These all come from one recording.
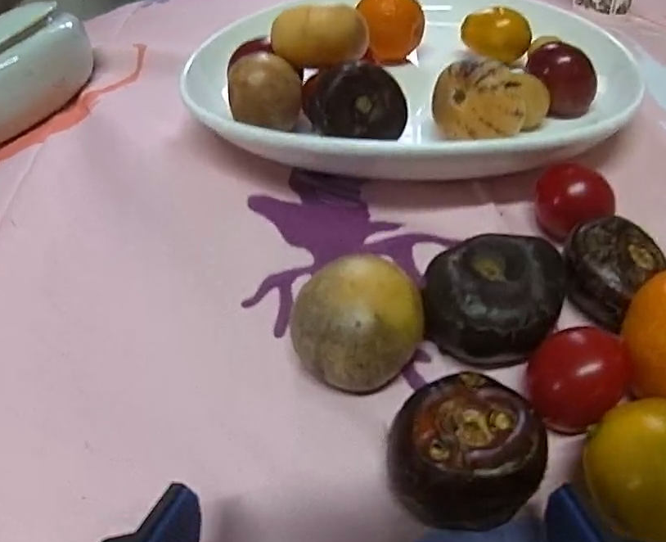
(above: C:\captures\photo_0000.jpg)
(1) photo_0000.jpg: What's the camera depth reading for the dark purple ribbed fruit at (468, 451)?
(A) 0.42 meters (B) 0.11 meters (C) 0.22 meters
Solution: (B) 0.11 meters
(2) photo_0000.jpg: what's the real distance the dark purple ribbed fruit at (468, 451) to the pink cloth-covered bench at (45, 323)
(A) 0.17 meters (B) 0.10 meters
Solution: (A) 0.17 meters
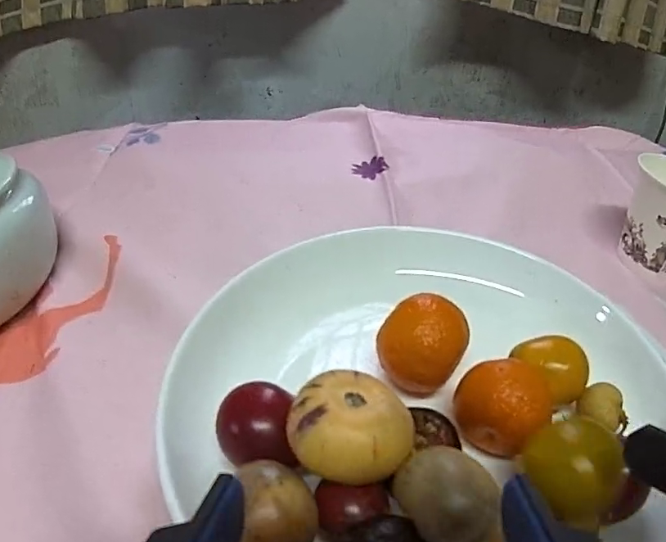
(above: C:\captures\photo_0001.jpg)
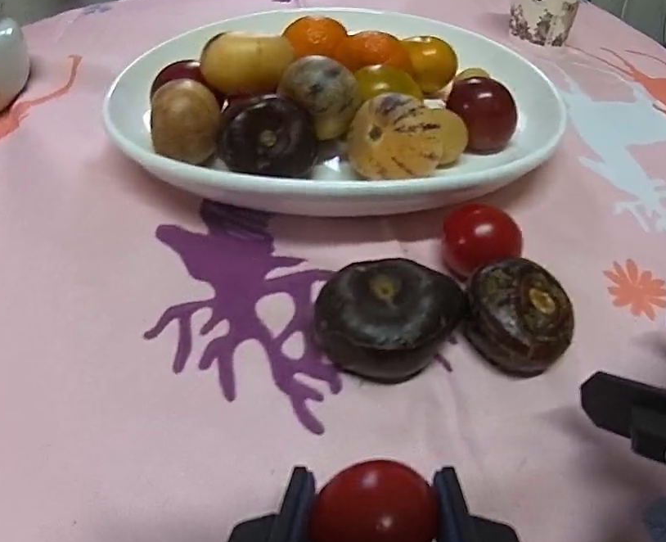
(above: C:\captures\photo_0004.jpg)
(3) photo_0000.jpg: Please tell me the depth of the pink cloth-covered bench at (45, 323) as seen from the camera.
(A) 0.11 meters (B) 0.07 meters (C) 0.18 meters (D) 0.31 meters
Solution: (C) 0.18 meters
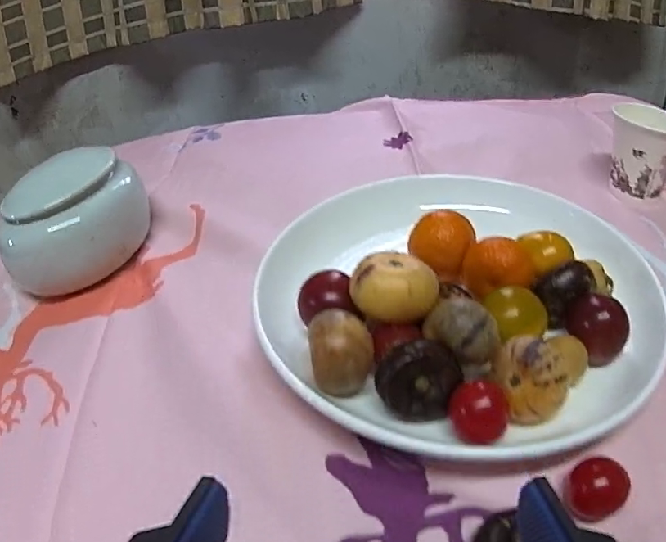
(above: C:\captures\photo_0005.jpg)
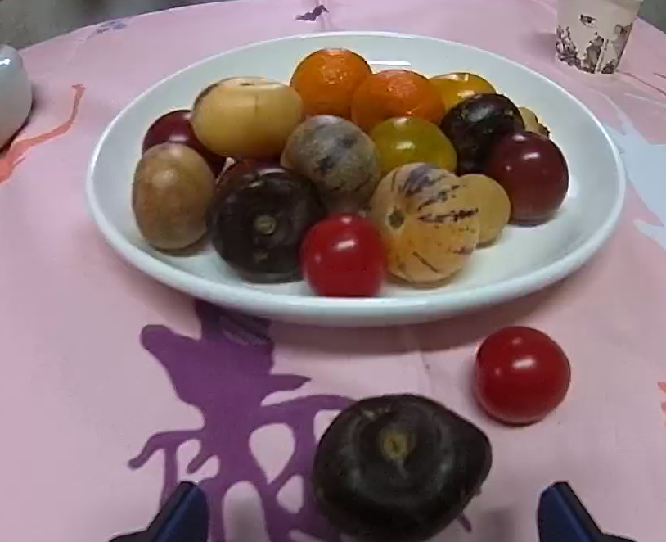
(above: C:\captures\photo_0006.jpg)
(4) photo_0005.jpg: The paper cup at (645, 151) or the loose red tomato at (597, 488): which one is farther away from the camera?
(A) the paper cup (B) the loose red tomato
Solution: (A) the paper cup
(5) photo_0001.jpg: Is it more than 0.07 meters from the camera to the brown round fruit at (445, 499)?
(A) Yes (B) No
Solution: (A) Yes
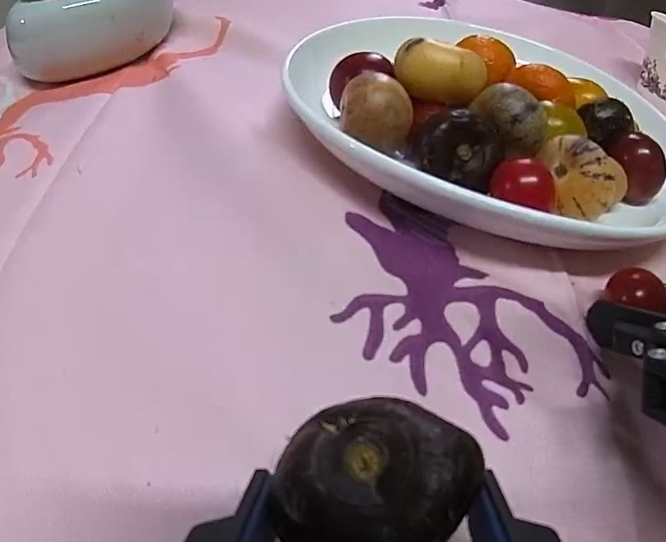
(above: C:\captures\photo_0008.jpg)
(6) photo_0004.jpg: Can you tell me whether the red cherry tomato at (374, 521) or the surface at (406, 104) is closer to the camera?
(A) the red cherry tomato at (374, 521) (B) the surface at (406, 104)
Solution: (A) the red cherry tomato at (374, 521)
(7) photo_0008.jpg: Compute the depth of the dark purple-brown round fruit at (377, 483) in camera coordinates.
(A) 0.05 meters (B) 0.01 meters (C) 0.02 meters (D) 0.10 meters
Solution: (D) 0.10 meters
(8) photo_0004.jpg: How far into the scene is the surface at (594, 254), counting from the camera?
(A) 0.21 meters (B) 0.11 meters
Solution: (A) 0.21 meters
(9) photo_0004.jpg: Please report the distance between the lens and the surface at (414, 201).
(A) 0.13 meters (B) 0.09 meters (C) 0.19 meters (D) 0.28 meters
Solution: (C) 0.19 meters
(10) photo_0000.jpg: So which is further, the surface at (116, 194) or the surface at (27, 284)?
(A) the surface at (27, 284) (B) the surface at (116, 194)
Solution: (B) the surface at (116, 194)
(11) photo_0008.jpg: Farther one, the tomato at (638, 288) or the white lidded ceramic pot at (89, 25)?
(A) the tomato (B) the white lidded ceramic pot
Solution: (B) the white lidded ceramic pot
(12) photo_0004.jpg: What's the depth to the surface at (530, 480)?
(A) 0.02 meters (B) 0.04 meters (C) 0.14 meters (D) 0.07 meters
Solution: (C) 0.14 meters
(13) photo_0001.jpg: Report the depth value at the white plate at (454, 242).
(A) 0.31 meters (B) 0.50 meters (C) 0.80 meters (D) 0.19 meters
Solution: (A) 0.31 meters
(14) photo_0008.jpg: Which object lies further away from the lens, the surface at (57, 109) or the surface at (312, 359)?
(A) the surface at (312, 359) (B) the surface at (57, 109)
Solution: (B) the surface at (57, 109)
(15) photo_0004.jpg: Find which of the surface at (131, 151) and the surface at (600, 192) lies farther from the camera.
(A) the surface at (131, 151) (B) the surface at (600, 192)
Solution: (B) the surface at (600, 192)
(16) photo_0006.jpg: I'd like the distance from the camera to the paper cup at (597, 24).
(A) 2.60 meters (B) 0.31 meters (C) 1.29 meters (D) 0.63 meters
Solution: (B) 0.31 meters
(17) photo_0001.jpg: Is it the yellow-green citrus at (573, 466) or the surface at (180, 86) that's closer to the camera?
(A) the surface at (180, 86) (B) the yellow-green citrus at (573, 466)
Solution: (B) the yellow-green citrus at (573, 466)
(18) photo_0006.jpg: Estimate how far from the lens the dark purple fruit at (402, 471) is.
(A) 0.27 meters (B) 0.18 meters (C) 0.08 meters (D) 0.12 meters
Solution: (D) 0.12 meters
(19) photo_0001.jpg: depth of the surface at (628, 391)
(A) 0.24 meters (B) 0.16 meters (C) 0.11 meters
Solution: (A) 0.24 meters
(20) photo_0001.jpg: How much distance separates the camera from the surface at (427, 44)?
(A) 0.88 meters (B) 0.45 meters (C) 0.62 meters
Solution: (A) 0.88 meters
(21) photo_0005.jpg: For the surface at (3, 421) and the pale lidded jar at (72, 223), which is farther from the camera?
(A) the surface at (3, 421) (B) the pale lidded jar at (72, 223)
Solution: (B) the pale lidded jar at (72, 223)
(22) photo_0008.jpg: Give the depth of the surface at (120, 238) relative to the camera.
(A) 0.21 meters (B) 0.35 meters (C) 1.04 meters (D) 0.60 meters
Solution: (A) 0.21 meters
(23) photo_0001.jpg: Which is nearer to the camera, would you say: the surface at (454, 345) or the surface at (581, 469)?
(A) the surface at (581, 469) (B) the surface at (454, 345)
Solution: (A) the surface at (581, 469)
